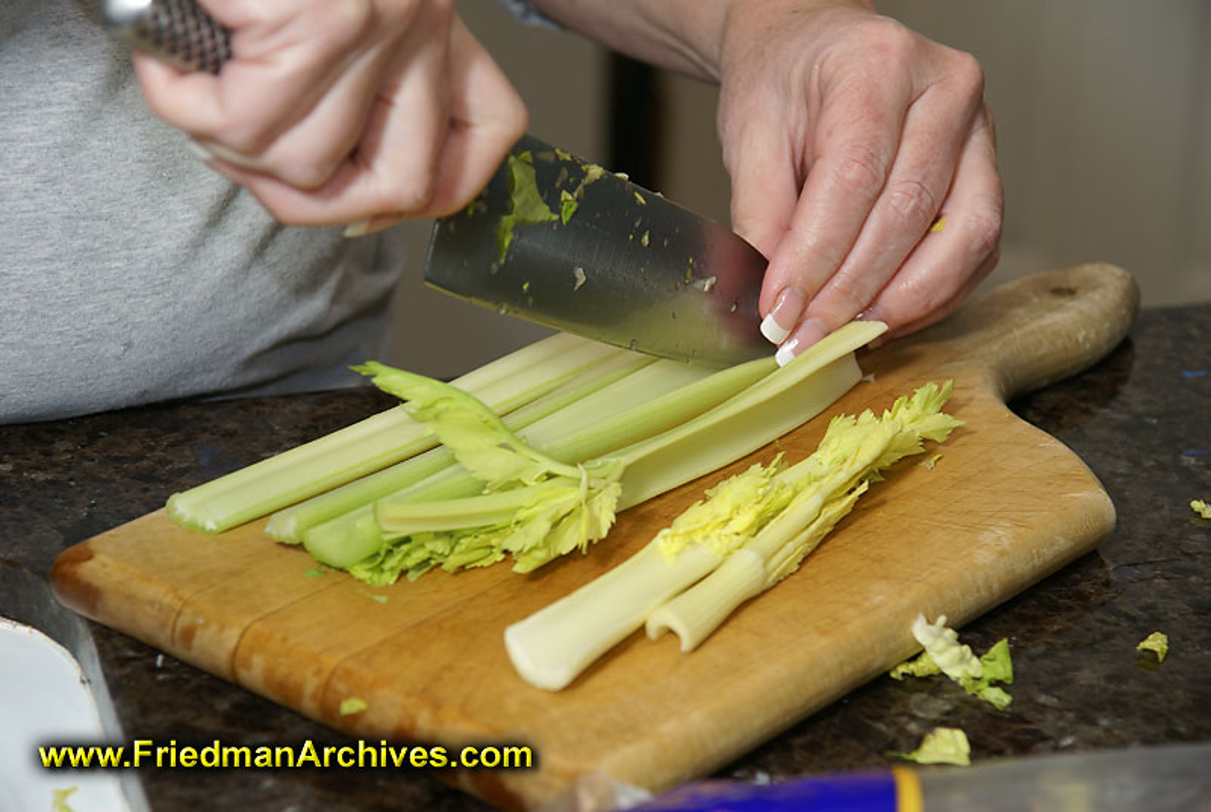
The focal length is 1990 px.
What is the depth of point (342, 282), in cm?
76.5
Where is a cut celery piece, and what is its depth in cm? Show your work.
Position in the image: (376, 438)
Opposite edges: (176, 520), (612, 347)
Size in pixels = √((612 - 176)² + (520 - 347)²) = 469 px
Physical size ≈ 14.8 cm
Depth = focal length × physical size / size in pixels = 1990 × 14.8 / 469 = 62.8 cm
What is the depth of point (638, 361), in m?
0.682
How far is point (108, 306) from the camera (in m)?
0.687
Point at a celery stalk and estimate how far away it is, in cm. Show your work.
Position in the image: (609, 468)
Opposite edges: (314, 550), (859, 373)
Size in pixels = √((859 - 314)² + (550 - 373)²) = 573 px
Physical size ≈ 17.2 cm
Depth = focal length × physical size / size in pixels = 1990 × 17.2 / 573 = 59.7 cm
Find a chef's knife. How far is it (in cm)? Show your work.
Position in the image: (601, 259)
Opposite edges: (438, 220), (756, 311)
Size in pixels = √((756 - 438)² + (311 - 220)²) = 331 px
Physical size ≈ 10.5 cm
Depth = focal length × physical size / size in pixels = 1990 × 10.5 / 331 = 63.1 cm
